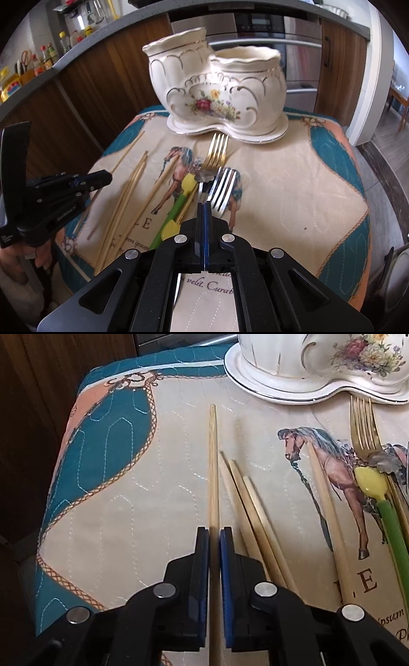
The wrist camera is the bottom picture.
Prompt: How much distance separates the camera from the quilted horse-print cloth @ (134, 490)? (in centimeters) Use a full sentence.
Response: The estimated depth of the quilted horse-print cloth @ (134, 490) from the camera is 16.8 cm.

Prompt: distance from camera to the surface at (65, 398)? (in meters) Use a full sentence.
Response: The estimated depth of the surface at (65, 398) from the camera is 0.419 m.

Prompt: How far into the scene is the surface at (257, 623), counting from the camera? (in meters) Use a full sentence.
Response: Looking through the camera, the surface at (257, 623) is about 0.069 m away.

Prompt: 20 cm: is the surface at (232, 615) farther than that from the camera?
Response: nope

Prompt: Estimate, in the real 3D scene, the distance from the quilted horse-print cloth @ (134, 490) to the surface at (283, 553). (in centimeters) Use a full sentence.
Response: The direct distance between the quilted horse-print cloth @ (134, 490) and the surface at (283, 553) works out to 9.5 cm.

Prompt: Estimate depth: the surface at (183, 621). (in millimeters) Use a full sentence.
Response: The surface at (183, 621) lies at roughly 70 mm from the camera.

